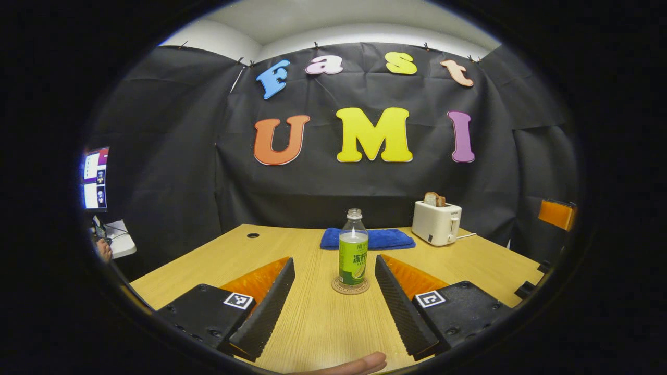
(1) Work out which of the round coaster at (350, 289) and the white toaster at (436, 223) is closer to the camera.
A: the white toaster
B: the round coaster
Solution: B
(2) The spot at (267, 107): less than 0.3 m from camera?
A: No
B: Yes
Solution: A
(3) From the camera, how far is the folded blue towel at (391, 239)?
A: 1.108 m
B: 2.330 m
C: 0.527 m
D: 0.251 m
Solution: C
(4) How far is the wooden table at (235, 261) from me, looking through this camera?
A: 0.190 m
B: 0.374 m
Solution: B
